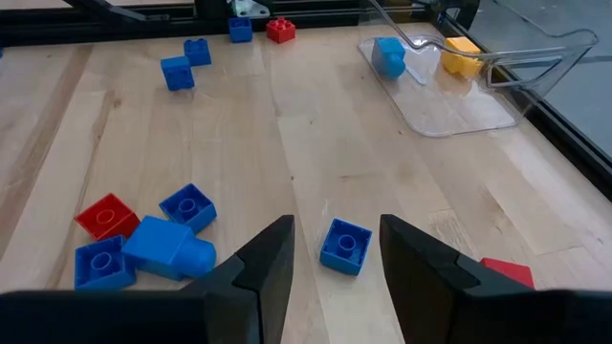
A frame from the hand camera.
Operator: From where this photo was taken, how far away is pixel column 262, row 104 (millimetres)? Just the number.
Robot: 374
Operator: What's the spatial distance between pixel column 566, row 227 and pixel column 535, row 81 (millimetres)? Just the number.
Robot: 194
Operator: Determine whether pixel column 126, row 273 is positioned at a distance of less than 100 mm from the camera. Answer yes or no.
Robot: No
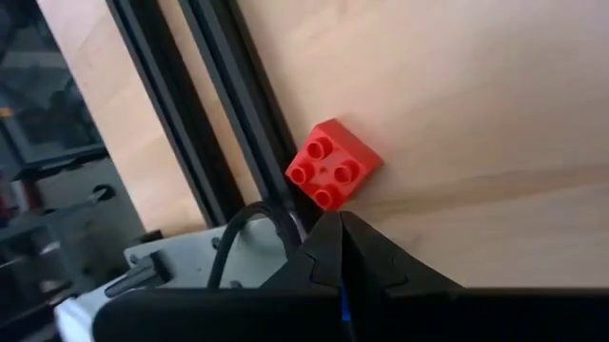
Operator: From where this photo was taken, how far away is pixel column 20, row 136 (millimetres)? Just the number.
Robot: 1684
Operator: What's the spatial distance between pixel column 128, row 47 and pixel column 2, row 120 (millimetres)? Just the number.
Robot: 2148
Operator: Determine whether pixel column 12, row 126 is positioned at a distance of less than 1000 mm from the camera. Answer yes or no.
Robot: No
